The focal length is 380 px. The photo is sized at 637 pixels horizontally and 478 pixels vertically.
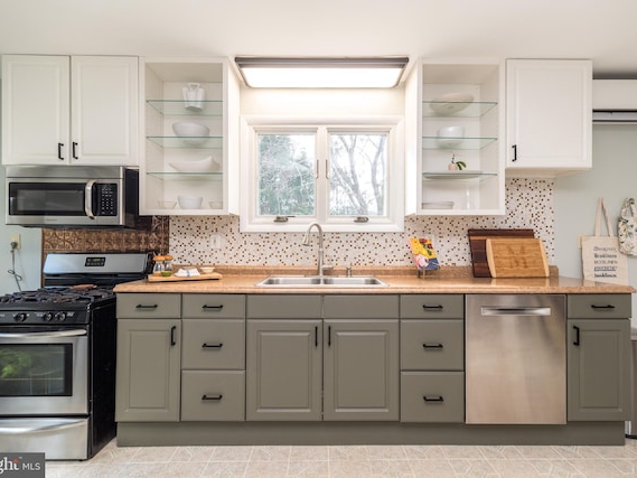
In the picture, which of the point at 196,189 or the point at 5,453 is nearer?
the point at 5,453

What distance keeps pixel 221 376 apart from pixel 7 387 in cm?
115

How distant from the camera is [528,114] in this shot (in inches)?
98.6

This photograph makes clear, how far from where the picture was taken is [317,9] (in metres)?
2.03

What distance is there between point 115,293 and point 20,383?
25.6 inches

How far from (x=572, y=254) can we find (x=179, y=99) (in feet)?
10.6

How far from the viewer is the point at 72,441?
6.87 ft

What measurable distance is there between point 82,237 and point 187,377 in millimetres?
1447

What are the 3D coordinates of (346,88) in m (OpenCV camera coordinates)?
(0.21, -1.14, 2.86)

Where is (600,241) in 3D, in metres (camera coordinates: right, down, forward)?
(2.16, 0.02, 2.83)

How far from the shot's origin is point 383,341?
2.19 meters

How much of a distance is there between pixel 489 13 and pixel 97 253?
297 cm

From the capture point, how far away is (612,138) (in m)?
2.87

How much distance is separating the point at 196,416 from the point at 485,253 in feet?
7.33

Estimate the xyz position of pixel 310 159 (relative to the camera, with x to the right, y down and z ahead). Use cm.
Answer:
(-6, -63, 296)

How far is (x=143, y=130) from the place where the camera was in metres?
2.56

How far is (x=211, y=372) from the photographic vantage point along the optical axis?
2214 mm

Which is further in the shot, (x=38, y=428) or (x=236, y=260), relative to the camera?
(x=236, y=260)

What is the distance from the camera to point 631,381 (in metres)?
2.27

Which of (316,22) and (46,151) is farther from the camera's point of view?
(46,151)

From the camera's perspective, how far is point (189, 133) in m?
2.65
